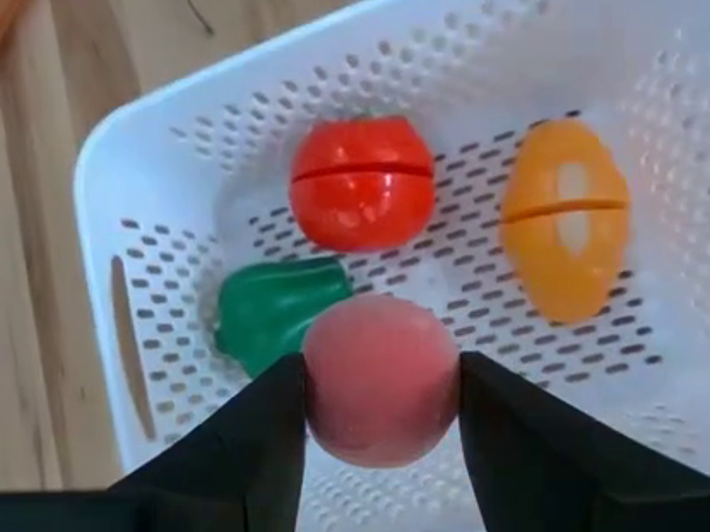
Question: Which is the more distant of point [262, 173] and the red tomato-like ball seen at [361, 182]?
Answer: point [262, 173]

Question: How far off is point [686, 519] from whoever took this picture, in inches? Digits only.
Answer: 1.8

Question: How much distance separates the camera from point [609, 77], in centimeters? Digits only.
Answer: 20.5

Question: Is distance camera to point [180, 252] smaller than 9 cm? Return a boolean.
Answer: false

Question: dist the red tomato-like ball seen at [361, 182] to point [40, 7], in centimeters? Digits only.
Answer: 23.6

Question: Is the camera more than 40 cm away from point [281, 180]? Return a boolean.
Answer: false

